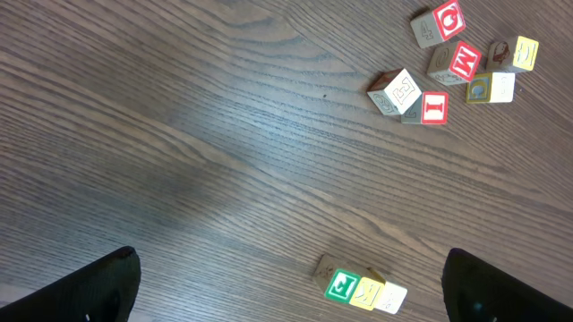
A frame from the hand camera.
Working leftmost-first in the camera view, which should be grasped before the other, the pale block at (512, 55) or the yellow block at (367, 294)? the yellow block
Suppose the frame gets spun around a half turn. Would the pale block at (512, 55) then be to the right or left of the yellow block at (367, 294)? left
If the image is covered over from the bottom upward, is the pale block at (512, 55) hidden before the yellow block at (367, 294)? no
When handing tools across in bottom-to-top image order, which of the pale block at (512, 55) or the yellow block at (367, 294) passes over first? the yellow block
